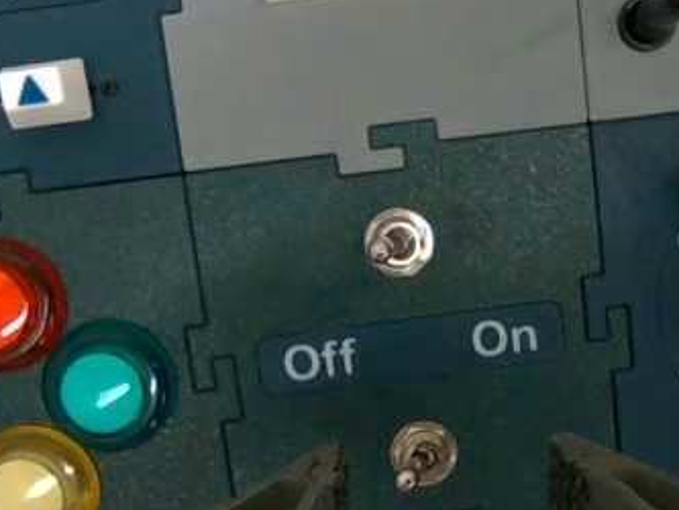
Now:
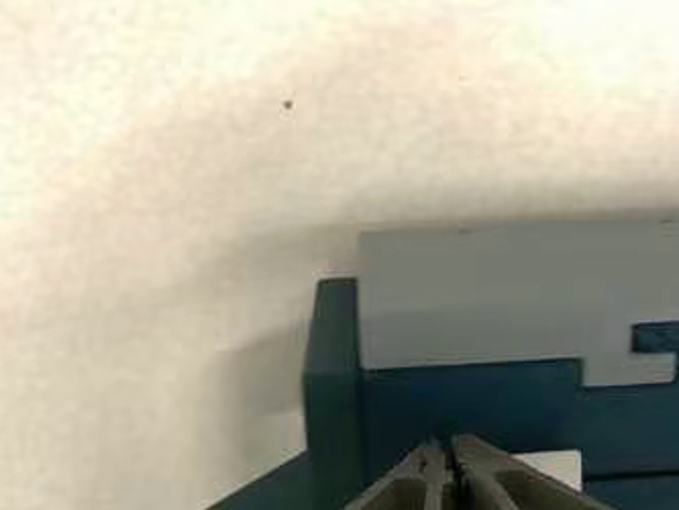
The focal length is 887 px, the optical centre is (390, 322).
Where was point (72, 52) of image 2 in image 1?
out of view
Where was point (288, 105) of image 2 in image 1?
out of view
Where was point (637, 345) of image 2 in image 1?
out of view
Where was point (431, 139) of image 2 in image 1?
out of view
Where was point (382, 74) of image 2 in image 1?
out of view
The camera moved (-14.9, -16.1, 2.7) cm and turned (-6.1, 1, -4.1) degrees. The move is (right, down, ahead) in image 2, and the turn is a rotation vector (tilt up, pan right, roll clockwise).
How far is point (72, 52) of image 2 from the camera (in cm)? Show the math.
Match in image 1: out of view, so can't triangulate
Estimated depth ≈ 21.7 cm
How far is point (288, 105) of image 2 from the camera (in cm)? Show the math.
Match in image 1: out of view, so can't triangulate
Estimated depth ≈ 22.4 cm
